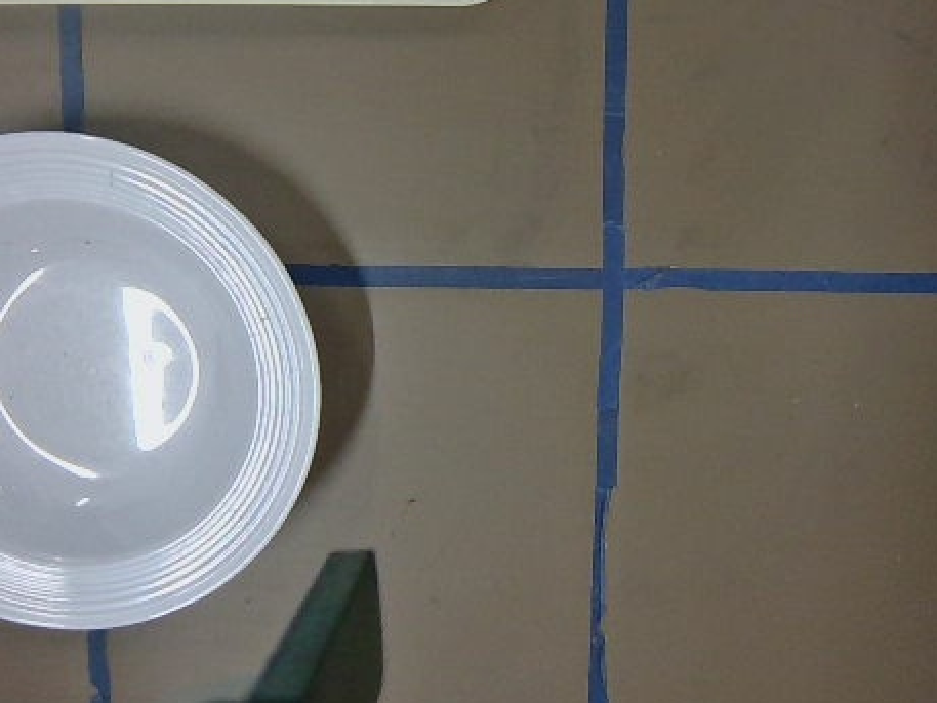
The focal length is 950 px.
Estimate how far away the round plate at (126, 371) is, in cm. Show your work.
Actual size ≈ 22.0 cm
Edges: (126, 146), (126, 624)
Size in the image = 624 - 146 = 478 px
Distance = focal length · actual size / size in the image = 950 · 22.0 / 478 = 43.7 cm
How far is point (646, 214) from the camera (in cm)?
44.3
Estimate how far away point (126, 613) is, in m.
0.436
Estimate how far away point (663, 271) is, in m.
0.447
